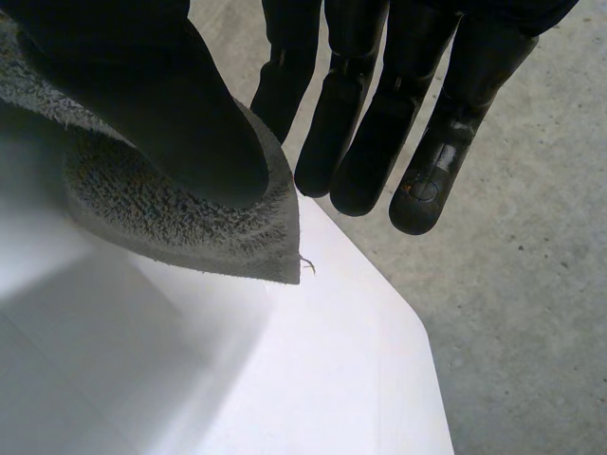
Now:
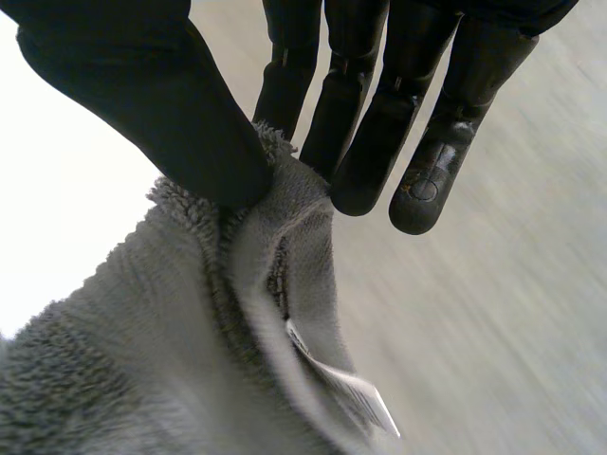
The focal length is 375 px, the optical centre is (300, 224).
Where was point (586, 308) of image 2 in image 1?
[564, 80]
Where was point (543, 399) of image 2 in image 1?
[524, 167]
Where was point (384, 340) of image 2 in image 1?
hidden
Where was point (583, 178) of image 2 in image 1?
out of view
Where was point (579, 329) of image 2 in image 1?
[558, 101]
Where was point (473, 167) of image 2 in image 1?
out of view
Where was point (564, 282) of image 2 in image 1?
[546, 60]
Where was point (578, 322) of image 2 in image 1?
[556, 95]
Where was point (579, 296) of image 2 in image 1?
[559, 70]
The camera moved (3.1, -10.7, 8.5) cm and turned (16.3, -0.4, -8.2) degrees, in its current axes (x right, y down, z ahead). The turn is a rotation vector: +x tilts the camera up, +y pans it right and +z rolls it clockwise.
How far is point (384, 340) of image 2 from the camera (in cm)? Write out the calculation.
In image 1: hidden, so can't triangulate
Depth ≈ 55.0 cm
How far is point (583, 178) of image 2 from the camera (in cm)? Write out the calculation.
In image 1: out of view, so can't triangulate
Depth ≈ 50.6 cm
